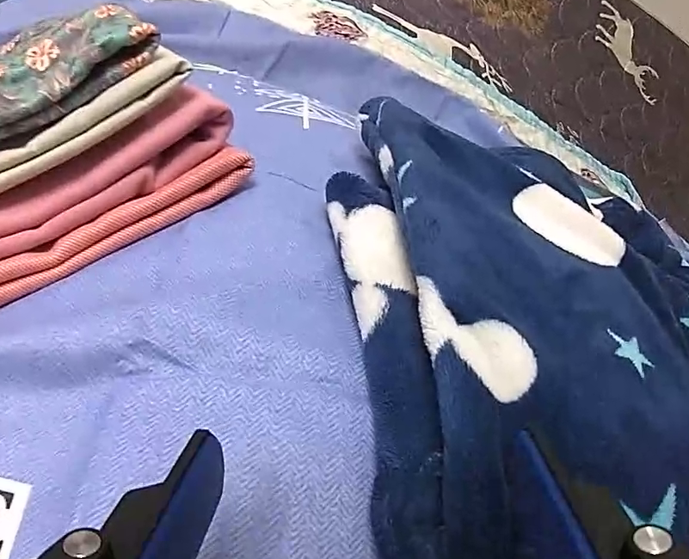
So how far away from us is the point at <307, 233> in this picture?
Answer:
About 0.265 m.
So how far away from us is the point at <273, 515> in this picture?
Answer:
About 0.149 m.
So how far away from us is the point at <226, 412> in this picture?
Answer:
About 0.174 m.
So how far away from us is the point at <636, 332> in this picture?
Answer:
About 0.201 m.
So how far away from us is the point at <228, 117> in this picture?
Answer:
About 0.273 m.
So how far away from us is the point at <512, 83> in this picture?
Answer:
About 0.992 m.
